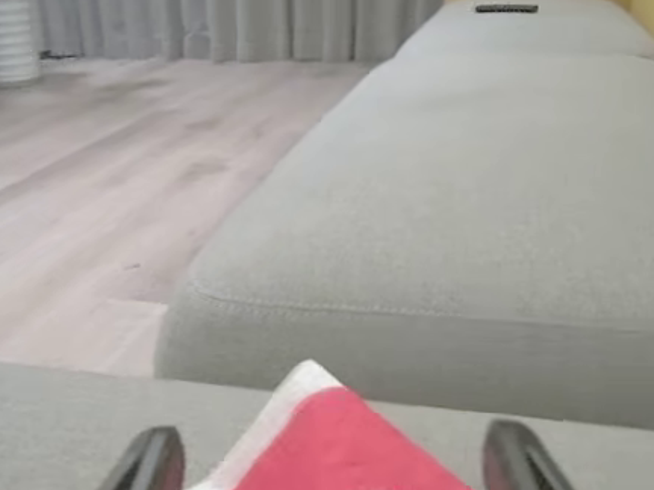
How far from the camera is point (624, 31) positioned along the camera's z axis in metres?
1.745

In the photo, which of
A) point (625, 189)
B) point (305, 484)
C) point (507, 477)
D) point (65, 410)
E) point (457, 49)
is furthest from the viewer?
point (457, 49)

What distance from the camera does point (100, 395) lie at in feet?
1.236

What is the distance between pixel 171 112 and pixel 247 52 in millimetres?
1163

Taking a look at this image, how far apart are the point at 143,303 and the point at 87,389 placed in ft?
3.180

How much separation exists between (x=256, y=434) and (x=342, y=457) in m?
0.045

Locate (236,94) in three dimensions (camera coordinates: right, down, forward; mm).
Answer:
(-355, -576, 3096)

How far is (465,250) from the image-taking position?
1.904 ft

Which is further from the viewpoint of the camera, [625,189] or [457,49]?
[457,49]

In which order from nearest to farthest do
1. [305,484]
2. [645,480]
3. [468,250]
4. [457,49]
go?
[305,484]
[645,480]
[468,250]
[457,49]

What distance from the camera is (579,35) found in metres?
1.629

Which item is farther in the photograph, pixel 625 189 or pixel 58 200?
pixel 58 200

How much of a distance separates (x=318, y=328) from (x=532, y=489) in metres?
0.462

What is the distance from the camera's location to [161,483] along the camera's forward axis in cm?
9.3

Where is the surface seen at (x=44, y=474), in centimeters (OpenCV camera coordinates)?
(-11.8, 9.5, 29.8)

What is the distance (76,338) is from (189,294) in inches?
27.56

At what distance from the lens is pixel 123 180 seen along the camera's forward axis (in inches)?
79.49

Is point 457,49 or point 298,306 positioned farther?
point 457,49

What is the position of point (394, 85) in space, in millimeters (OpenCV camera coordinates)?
(97, -226, 1148)

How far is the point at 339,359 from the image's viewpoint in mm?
542

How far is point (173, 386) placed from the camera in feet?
1.320

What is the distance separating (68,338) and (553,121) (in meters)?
0.806

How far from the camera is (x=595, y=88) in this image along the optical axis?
3.561 ft
